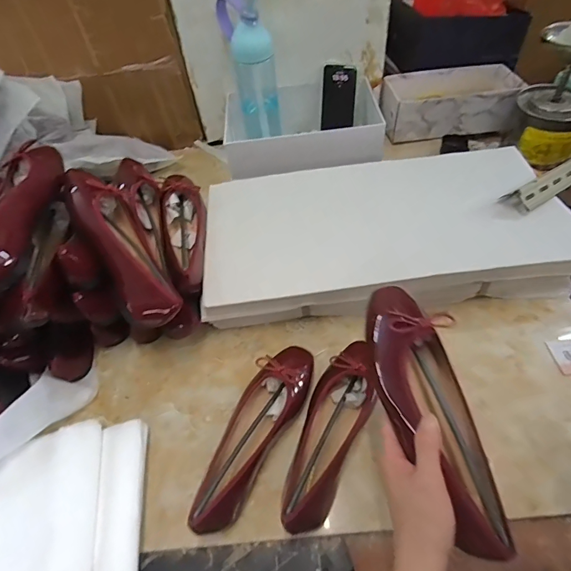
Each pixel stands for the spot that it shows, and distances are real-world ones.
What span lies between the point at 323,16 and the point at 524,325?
2.111 ft

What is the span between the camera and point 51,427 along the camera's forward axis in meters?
0.52

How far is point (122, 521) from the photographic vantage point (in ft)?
1.41

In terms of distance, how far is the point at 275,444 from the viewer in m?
0.48

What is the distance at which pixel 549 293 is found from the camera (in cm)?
58.3

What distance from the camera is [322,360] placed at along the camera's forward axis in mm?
549

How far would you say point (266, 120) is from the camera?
0.80 metres

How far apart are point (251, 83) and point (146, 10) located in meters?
0.23

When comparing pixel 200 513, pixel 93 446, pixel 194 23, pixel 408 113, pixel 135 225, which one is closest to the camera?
pixel 200 513

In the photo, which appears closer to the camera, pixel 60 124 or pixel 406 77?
pixel 60 124

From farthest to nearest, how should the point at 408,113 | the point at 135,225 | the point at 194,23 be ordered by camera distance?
the point at 408,113 → the point at 194,23 → the point at 135,225

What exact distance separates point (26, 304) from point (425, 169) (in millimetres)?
633

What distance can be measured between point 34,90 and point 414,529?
910 mm

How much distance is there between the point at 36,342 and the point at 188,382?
0.784ft

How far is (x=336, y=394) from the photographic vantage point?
1.629 ft

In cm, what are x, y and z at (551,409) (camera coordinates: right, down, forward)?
(33.6, 15.6, 48.7)

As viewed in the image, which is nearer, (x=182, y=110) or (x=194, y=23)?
(x=194, y=23)

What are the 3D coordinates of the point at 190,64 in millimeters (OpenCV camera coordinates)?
(-189, -438, 766)

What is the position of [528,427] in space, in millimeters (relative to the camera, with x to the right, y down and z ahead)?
(298, 174, 474)

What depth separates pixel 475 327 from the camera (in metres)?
0.55

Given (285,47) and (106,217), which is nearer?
(106,217)

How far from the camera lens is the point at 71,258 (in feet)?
1.60

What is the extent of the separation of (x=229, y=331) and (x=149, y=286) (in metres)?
0.16
